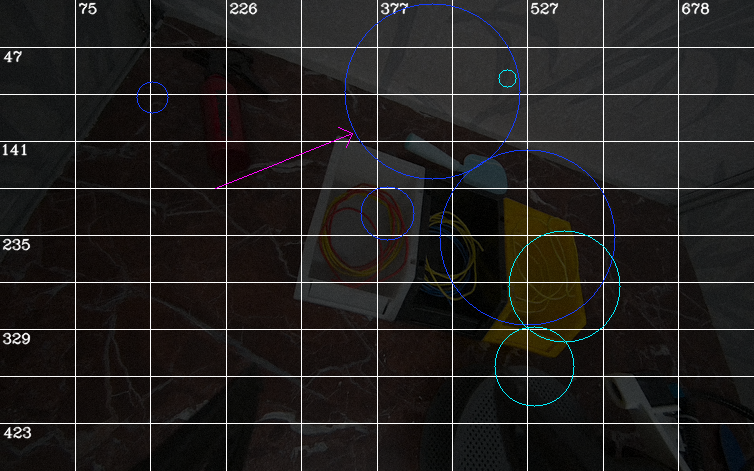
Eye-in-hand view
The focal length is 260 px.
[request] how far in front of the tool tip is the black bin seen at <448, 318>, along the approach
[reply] Only counting the approach direction, the black bin seen at <448, 318> is forward of the fingertip plane by 18.5 centimetres.
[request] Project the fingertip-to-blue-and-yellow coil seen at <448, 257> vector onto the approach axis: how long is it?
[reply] Along where the gripper points, the separation between its tips and the blue-and-yellow coil seen at <448, 257> is 28.0 centimetres.
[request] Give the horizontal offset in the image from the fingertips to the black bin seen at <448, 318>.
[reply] Lining my fingers up with the black bin seen at <448, 318> takes a sideways move of 9.4 centimetres right.
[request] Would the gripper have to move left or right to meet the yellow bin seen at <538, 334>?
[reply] To center on the yellow bin seen at <538, 334>, the arm must translate right.
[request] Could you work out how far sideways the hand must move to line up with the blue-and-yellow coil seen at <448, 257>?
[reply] With respect to the gripper tips, the lateral displacement of the blue-and-yellow coil seen at <448, 257> is 11.5 centimetres right.
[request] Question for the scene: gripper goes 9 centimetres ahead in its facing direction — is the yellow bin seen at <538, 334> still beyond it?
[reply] yes
